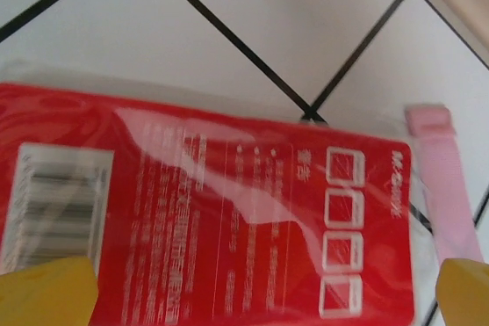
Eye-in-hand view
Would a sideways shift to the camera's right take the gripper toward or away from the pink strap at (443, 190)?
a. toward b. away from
a. toward
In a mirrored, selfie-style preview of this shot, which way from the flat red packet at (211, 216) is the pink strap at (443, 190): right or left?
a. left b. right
a. left
